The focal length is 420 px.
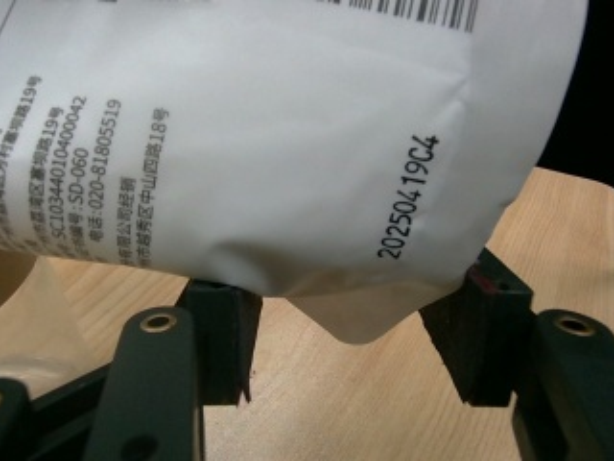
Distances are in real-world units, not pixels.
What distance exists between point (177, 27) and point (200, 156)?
1.9 cm

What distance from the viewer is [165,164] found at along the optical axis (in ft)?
0.197

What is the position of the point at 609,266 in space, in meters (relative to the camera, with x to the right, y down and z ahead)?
(0.176, 0.021, 0.244)

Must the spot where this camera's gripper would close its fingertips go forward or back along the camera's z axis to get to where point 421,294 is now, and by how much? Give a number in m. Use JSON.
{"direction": "back", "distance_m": 0.035}

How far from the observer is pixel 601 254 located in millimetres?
252

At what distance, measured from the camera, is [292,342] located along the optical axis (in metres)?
0.191

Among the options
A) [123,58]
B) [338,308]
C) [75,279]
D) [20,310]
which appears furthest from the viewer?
[75,279]

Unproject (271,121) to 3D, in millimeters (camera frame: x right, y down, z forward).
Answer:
(-5, -16, 60)

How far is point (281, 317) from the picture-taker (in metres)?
0.204

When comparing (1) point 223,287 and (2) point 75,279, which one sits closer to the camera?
(1) point 223,287

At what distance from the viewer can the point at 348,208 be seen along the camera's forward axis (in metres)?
0.064

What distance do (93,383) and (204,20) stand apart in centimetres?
6.0

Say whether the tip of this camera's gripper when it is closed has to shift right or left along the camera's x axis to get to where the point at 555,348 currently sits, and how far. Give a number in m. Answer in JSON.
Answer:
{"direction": "right", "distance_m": 0.030}

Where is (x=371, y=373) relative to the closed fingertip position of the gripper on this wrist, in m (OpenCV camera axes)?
(0.020, 0.054, 0.065)

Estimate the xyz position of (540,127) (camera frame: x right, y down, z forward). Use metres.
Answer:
(0.034, -0.015, 0.061)

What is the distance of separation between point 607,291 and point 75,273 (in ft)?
0.951

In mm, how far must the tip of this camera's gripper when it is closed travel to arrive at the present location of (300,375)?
84

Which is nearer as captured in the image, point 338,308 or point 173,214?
point 173,214

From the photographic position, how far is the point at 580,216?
28.7 cm

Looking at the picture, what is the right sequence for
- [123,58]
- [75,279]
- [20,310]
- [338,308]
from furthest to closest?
[75,279], [20,310], [338,308], [123,58]

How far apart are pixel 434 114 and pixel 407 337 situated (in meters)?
0.153

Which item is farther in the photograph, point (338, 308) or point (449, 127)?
point (338, 308)

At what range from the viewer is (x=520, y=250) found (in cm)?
25.3

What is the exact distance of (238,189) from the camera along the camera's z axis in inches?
2.42

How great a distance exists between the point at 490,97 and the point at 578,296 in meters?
0.206

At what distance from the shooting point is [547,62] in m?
0.058
